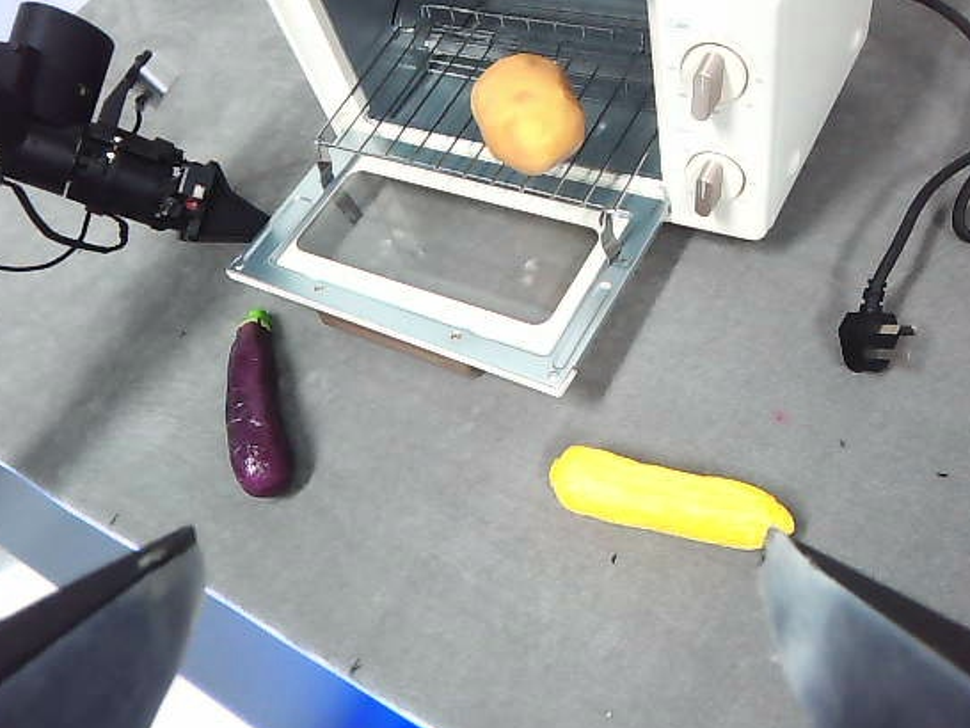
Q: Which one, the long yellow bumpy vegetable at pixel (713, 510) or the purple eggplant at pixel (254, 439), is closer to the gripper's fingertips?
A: long yellow bumpy vegetable
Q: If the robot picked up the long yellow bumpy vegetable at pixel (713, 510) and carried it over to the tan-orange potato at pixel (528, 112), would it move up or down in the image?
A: up
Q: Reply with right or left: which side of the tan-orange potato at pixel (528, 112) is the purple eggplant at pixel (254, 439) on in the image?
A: left
